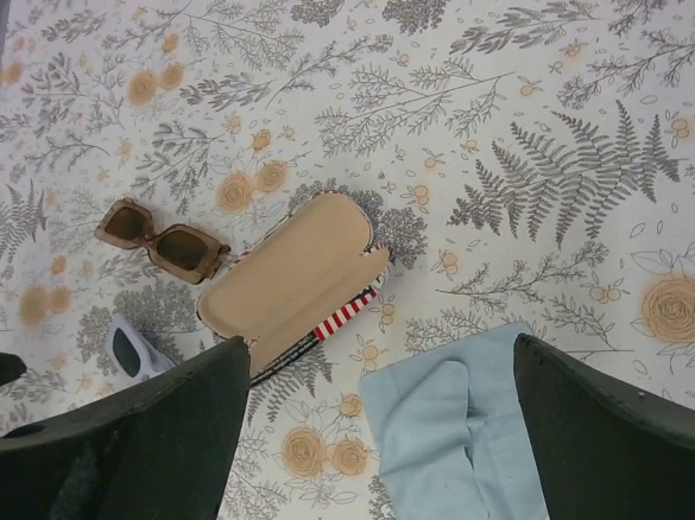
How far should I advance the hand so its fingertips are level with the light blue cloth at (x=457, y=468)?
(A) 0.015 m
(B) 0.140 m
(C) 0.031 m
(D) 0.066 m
(C) 0.031 m
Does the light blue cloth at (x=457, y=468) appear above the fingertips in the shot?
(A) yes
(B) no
(B) no
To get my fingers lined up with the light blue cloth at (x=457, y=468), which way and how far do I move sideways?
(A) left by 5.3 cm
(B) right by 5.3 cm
(B) right by 5.3 cm
